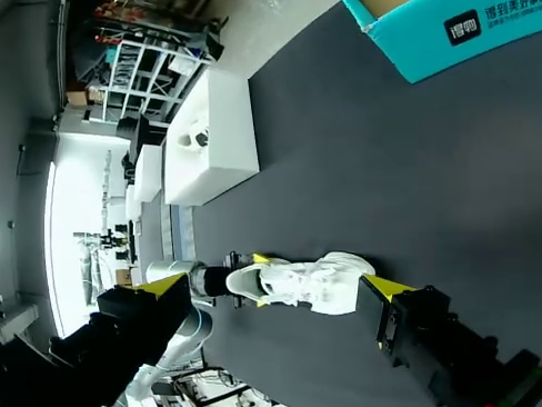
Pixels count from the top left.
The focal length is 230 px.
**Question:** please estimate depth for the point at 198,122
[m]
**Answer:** The depth is 0.701 m.

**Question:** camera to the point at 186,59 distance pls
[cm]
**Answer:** 275.2 cm or so.

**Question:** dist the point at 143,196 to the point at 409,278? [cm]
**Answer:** 170.7 cm

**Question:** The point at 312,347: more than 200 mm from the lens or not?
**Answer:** Yes.

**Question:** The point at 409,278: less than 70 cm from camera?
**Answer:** Yes.

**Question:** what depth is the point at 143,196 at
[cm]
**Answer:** Around 154.7 cm.

